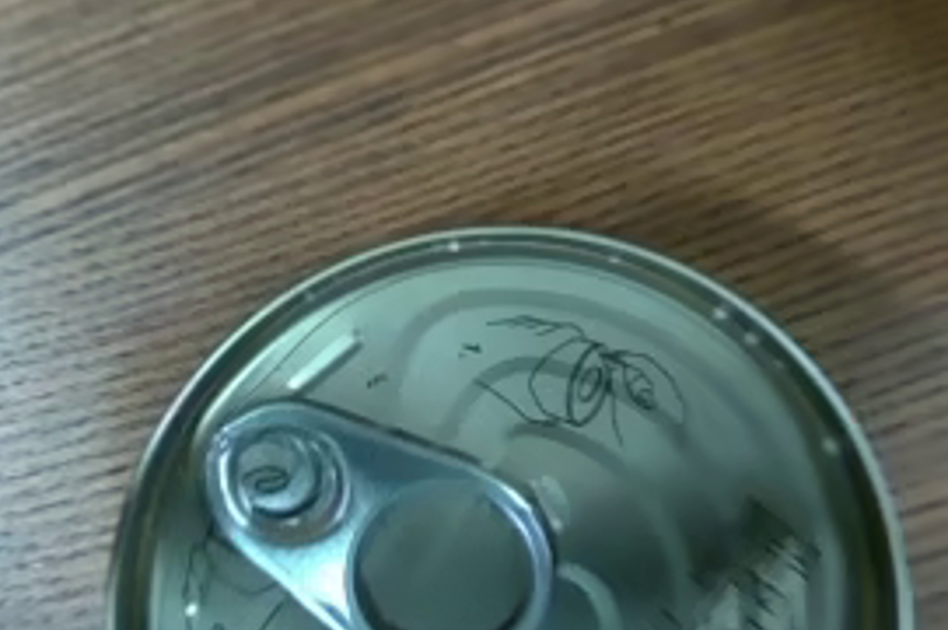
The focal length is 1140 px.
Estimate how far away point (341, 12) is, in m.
0.144
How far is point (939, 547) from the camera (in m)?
0.142
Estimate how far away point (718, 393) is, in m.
0.110
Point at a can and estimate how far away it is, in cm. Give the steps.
Position in the image: (515, 561)
Opposite edges: (127, 507), (890, 507)
Size in pixels = 890 - 127 = 763 px
Physical size: about 7.4 cm
Depth = focal length * physical size / size in pixels = 1140 * 7.4 / 763 = 11.1 cm
